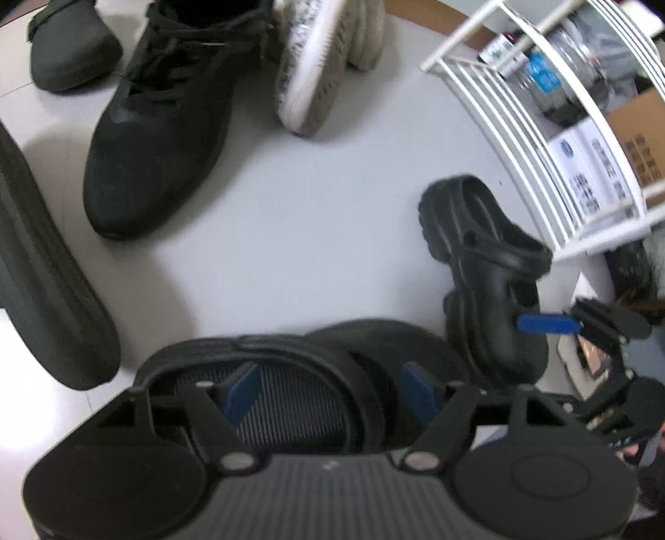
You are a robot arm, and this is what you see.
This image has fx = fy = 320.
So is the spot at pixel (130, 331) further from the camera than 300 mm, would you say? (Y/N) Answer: N.
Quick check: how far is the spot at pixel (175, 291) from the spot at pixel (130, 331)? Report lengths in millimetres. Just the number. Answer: 48
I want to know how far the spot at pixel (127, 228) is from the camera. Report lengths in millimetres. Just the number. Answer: 190
